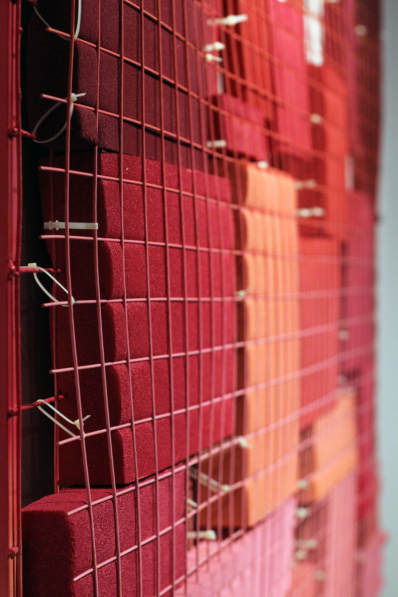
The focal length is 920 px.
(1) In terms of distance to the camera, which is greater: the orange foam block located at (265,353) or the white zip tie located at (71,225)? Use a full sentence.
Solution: Of the two, the orange foam block located at (265,353) and the white zip tie located at (71,225), the farther is the orange foam block.
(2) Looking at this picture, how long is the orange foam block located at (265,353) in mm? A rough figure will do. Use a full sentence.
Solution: End to end, the orange foam block located at (265,353) spans about 338 millimeters.
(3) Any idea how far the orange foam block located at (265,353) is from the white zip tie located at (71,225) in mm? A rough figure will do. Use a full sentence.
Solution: Measured point to point, the orange foam block located at (265,353) and the white zip tie located at (71,225) are 312 millimeters apart.
